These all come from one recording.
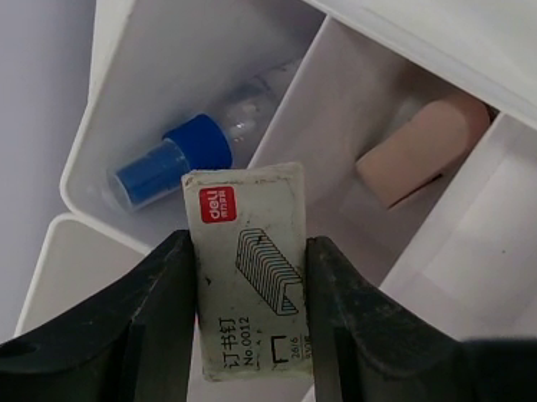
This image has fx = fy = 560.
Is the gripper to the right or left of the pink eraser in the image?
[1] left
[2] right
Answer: 1
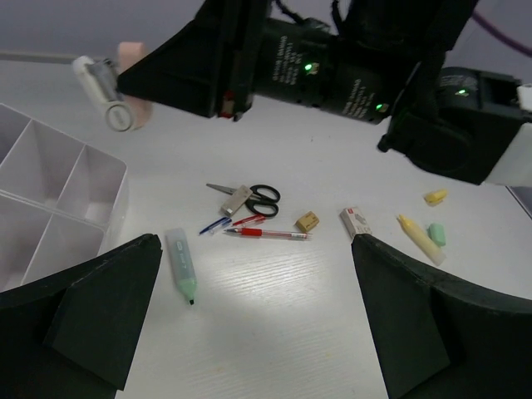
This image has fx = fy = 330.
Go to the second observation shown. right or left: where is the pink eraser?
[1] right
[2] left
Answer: 2
